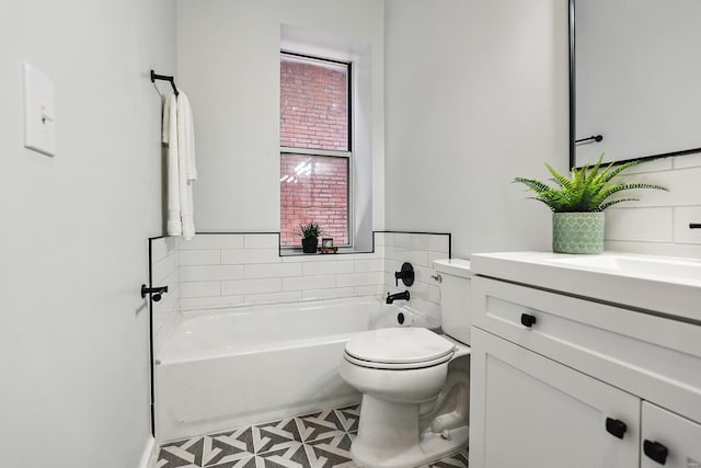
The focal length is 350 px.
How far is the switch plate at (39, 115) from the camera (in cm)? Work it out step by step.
Edge pixels: (38, 69), (40, 153)
Actual size ≈ 14.5 cm
Size in the image = √((40 − 38)² + (153 − 69)²) = 84 px
Distance = focal length × actual size ÷ size in the image = 350 × 14.5 ÷ 84 = 60.4 cm
